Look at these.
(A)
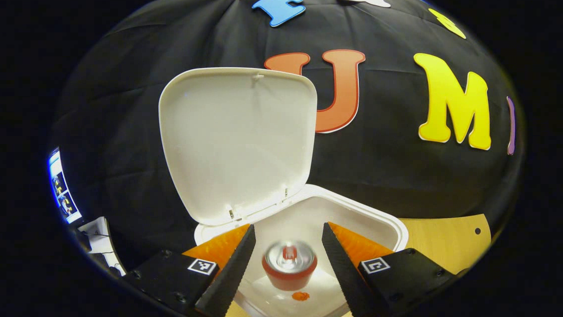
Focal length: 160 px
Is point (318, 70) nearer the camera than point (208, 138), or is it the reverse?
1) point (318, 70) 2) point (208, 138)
2
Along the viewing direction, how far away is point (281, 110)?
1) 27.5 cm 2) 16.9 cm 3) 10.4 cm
2
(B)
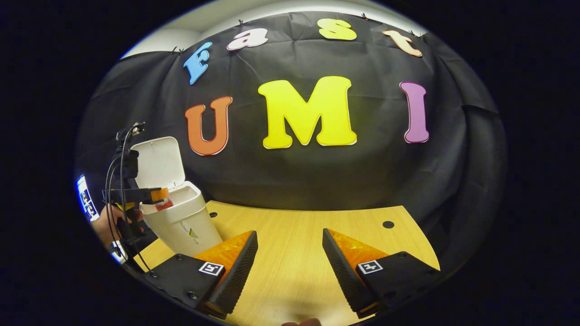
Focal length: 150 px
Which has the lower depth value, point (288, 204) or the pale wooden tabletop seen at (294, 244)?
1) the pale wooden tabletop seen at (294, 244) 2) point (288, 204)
1
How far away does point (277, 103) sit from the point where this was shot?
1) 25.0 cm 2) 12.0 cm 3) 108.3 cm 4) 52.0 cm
4
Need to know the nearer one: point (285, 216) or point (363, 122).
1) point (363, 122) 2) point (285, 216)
1
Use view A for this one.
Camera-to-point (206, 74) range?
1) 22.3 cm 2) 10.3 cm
2
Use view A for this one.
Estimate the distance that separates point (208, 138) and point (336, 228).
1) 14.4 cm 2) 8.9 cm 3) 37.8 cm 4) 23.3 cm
1
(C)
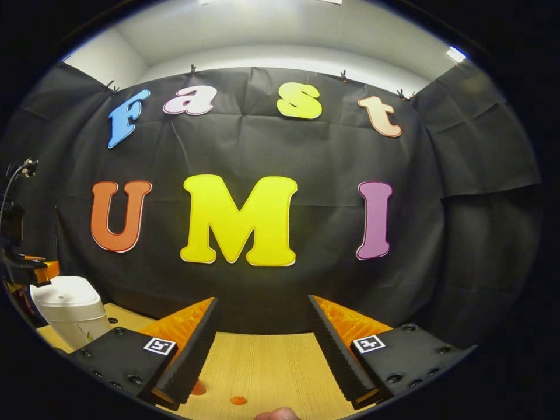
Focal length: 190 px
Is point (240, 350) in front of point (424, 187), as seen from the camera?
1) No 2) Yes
2
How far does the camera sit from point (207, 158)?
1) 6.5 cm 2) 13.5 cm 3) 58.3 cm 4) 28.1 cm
3
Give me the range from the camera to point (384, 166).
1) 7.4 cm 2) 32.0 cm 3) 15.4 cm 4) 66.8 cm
4
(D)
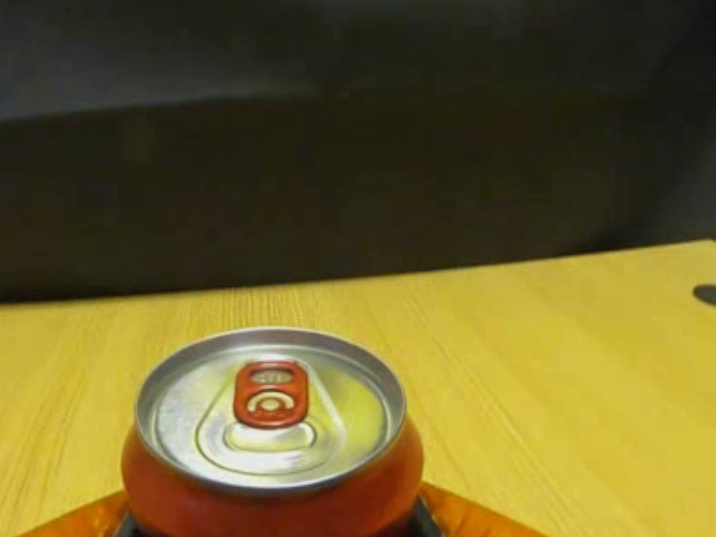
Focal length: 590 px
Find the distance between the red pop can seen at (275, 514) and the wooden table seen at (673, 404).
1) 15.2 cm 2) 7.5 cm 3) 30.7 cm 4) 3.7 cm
3
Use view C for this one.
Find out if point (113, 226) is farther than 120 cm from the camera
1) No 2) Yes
1
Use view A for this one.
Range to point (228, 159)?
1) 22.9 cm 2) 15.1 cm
2
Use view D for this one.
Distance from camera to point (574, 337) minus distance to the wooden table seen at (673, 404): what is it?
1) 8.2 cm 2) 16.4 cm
1
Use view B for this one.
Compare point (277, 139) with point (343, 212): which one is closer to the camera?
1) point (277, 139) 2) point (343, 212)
1
